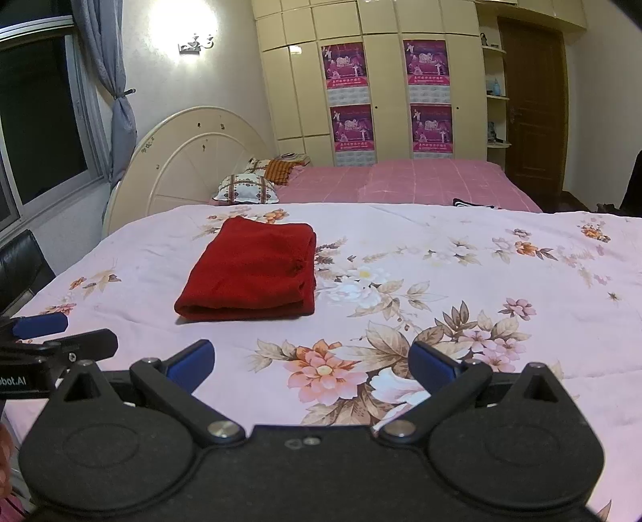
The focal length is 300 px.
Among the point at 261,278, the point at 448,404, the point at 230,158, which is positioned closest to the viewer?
the point at 448,404

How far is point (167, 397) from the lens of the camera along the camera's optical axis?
68mm

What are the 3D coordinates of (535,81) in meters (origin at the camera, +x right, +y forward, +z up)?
(2.345, 1.982, 2.038)

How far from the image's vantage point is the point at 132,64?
1.112 meters

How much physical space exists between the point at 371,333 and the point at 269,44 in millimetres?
2996

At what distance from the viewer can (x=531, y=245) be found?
1.603ft

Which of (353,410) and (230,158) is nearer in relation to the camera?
(353,410)

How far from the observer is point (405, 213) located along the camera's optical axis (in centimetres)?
67.3

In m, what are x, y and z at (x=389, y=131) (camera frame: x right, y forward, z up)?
(0.701, 2.489, 1.319)

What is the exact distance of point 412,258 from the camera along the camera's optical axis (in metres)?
0.511

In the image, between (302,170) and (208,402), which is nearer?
(208,402)

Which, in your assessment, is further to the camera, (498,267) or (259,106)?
(259,106)

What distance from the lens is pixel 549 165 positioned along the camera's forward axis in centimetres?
243.1

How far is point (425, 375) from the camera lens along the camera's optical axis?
0.116 meters

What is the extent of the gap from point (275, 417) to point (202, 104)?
2109mm

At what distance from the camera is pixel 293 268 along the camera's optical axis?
465 millimetres

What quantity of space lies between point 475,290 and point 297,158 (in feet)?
8.821

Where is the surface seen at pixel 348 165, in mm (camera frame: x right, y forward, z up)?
(339, 2782, 1066)

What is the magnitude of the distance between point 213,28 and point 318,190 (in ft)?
4.879

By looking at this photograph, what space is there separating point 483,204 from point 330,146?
1.876 meters

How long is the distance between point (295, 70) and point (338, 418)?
294.2 centimetres

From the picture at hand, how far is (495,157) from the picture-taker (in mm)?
2510

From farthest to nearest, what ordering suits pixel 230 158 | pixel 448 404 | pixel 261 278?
pixel 230 158, pixel 261 278, pixel 448 404
